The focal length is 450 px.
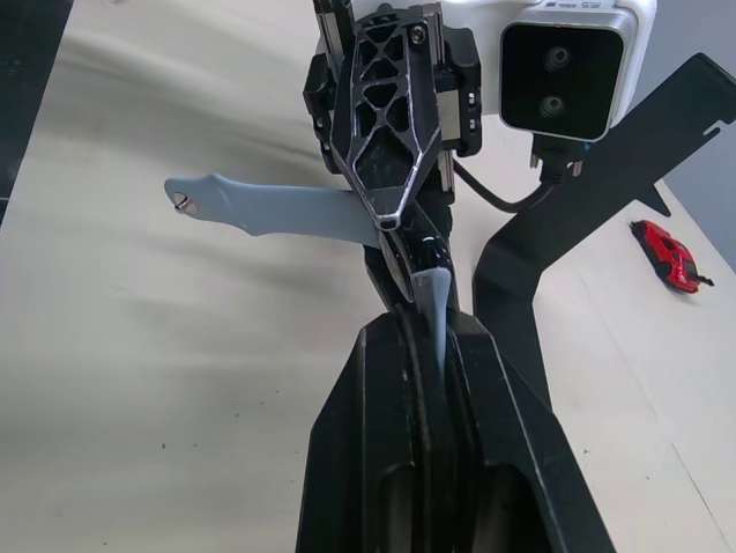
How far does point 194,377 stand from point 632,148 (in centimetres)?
25.7

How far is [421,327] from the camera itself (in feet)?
0.25

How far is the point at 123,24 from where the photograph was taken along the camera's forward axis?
289mm

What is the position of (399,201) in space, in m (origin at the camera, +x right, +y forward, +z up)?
(0.007, 0.096, 0.016)

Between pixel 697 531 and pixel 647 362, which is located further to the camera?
pixel 647 362

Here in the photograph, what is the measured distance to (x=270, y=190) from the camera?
117 mm

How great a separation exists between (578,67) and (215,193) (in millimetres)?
126

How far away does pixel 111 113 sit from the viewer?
9.51 inches

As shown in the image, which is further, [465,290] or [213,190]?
[465,290]

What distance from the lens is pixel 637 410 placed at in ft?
1.05

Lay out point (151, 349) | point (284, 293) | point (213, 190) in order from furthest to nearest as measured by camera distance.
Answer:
1. point (284, 293)
2. point (151, 349)
3. point (213, 190)

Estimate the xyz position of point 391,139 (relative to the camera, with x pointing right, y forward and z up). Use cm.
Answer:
(0.5, 10.6, 3.2)

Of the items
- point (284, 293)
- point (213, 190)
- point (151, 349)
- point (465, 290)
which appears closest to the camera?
point (213, 190)

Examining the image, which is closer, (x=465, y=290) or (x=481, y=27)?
(x=481, y=27)

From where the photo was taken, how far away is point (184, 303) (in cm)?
19.7

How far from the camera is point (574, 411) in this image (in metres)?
0.28

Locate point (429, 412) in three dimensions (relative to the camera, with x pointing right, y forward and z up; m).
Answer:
(0.009, 0.064, -0.019)

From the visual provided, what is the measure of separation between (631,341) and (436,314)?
368 millimetres

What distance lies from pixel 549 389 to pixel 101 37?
1.167 ft

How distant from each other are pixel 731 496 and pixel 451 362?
1.219ft

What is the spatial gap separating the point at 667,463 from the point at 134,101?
40.8 cm

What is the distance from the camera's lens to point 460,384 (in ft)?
0.22

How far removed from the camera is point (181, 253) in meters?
0.21
